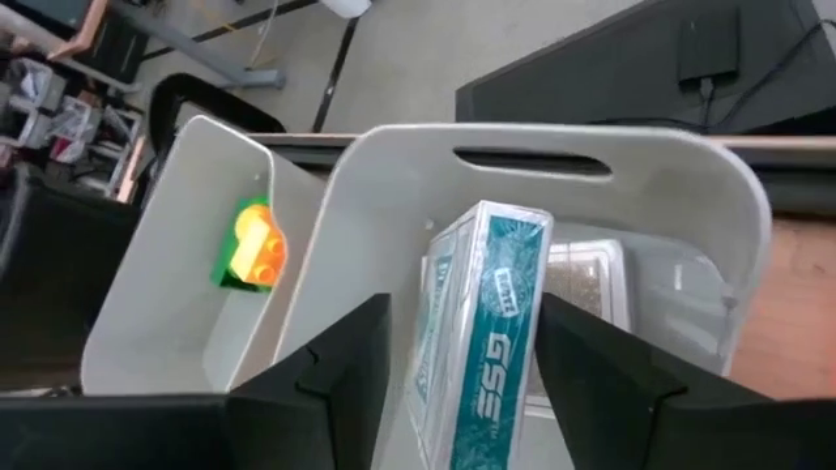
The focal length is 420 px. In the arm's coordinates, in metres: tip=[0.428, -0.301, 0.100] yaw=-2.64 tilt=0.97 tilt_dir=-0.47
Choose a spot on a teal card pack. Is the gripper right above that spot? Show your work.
Teal card pack: pixel (486, 327)
Going straight down, the gripper lands at: (460, 309)
Gap right in the picture ≈ 0.010 m
Gap up in the picture ≈ -0.005 m
Picture right, in the arm's axes = (cos(yaw), sin(yaw)) = (cos(-2.64), sin(-2.64)) = (-0.877, -0.481)
Picture up, in the arm's axes = (-sin(yaw), cos(yaw)) = (0.481, -0.877)
Move = gap right × picture right + gap up × picture up = 0.010 × (-0.877, -0.481) + (-0.005) × (0.481, -0.877) = (-0.011, 0.000) m
Target = tip + move = (0.428, -0.301) + (-0.011, 0.000) = (0.417, -0.301) m
Distance to move = √((-0.011)² + 0.000²) = 0.011 m
Lined up (within 0.02 m)? 0.011 < 0.02, so yes
